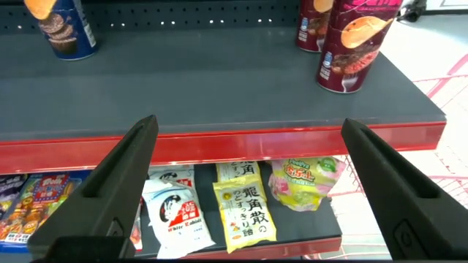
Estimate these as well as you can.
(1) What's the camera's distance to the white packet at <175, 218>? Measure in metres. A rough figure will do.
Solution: It's roughly 0.58 m from the lens.
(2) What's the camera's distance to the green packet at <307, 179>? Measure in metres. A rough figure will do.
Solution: It's roughly 0.57 m from the lens.
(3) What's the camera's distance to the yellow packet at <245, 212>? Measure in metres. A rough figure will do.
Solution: It's roughly 0.61 m from the lens.
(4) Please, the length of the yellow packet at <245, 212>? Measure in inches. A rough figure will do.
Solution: Best guess, 7 in.
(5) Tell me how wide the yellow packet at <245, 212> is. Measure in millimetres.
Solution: 118 mm or so.
